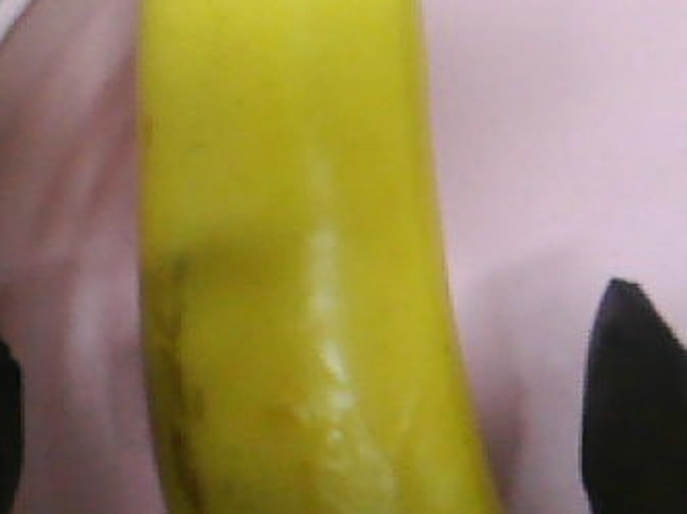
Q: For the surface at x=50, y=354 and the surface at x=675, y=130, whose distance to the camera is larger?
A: The surface at x=675, y=130.
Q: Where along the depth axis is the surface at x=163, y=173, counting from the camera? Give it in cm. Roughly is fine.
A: 11 cm.
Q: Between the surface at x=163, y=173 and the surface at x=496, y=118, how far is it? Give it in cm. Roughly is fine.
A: 7 cm.
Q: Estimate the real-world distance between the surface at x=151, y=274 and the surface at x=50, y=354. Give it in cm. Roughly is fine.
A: 4 cm.
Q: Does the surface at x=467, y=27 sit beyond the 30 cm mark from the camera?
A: No.
